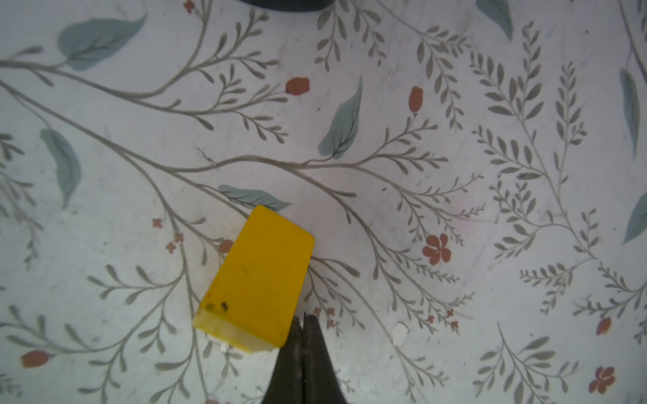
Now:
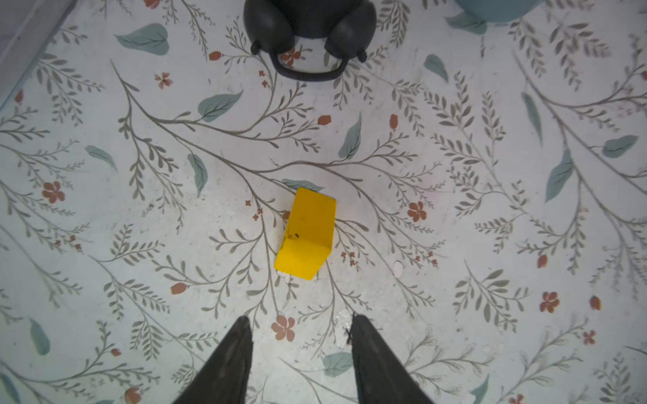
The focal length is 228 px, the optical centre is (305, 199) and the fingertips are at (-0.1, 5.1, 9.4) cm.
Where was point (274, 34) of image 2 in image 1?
out of view
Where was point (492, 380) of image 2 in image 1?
out of view
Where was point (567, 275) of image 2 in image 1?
[632, 345]
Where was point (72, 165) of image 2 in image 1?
out of view
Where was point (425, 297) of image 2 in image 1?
[434, 374]
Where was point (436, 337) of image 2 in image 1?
out of view
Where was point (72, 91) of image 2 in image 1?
out of view
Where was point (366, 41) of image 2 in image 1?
out of view
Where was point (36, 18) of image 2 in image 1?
out of view
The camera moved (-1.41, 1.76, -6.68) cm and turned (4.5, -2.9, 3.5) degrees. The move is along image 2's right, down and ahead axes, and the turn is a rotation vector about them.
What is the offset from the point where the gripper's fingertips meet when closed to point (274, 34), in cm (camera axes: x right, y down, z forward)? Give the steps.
Same point in image 1: out of view, so can't triangulate
Depth by eye ≈ 14.3 cm
Right of the camera ≈ -1.9 cm
Down from the camera ≈ -9.7 cm
Offset = (right, down, depth) - fingertips = (-1.9, -9.7, 14.3) - (-0.1, 5.1, 9.4) = (-1.8, -14.8, 4.9) cm
Between the fingers? no
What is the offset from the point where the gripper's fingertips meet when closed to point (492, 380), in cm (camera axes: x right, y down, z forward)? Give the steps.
Same point in image 1: out of view, so can't triangulate
Depth by eye ≈ 17.8 cm
Right of the camera ≈ 14.7 cm
Down from the camera ≈ 13.3 cm
Offset = (right, down, depth) - fingertips = (14.7, 13.3, 17.8) - (-0.1, 5.1, 9.4) = (14.8, 8.2, 8.4) cm
Between the fingers? no
